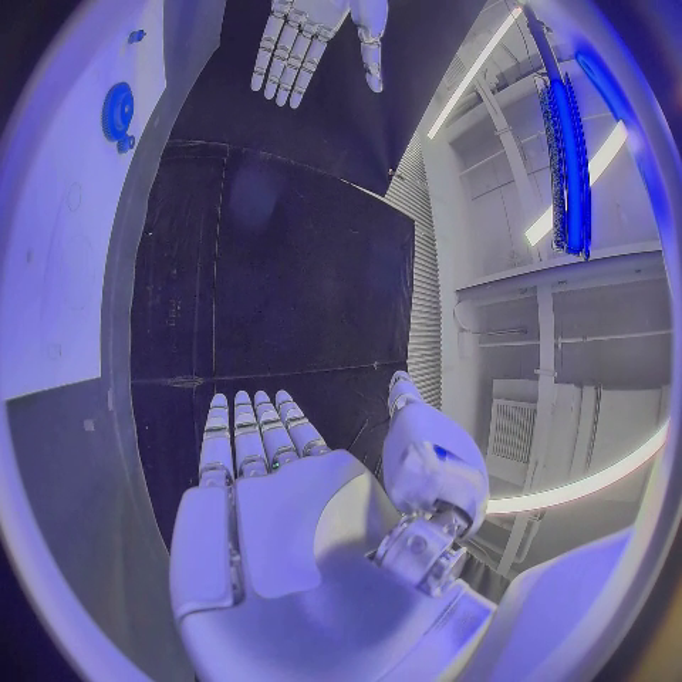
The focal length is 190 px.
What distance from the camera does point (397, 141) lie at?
811 mm

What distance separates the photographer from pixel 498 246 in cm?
162.5

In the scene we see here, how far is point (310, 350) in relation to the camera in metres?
0.849

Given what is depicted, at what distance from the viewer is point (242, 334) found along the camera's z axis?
708mm

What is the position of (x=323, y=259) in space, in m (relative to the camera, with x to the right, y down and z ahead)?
(-0.054, -0.306, 0.865)

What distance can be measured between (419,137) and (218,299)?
2267 mm

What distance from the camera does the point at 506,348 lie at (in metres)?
1.554

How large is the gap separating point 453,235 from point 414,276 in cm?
89.6

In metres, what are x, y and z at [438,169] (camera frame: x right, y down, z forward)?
(1.133, -1.499, 1.593)

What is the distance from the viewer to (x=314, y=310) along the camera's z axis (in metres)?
0.853

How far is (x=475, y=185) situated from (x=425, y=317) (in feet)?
6.218

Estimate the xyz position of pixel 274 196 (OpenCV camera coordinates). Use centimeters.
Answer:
(-26.5, -51.2, 73.5)

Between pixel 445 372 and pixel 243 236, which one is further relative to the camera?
pixel 445 372

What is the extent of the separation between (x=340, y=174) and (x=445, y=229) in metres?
1.236

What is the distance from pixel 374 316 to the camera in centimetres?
102.5

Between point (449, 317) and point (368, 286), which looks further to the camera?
point (449, 317)

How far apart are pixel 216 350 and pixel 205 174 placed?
0.597m

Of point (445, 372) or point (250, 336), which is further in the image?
point (445, 372)

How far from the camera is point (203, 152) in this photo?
0.552 m

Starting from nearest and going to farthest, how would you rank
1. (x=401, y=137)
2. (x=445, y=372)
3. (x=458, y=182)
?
1. (x=401, y=137)
2. (x=445, y=372)
3. (x=458, y=182)

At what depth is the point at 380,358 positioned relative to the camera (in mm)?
1053

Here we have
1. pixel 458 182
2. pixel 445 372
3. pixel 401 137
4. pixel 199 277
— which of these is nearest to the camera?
pixel 199 277

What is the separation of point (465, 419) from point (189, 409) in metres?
2.186
